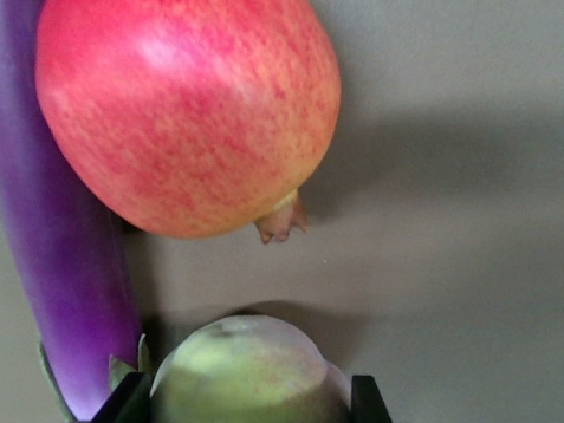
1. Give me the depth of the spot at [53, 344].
The depth is 15.8 centimeters.
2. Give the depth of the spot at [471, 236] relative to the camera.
About 16.5 centimeters from the camera.
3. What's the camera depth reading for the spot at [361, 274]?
I'd say 17.5 centimeters.
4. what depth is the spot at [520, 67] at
Around 14.7 centimeters.
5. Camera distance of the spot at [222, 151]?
Approximately 10.3 centimeters.
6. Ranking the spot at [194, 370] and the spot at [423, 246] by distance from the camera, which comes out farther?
Probably the spot at [423, 246].
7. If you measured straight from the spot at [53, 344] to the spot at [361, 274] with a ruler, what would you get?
I get 11.4 centimeters.
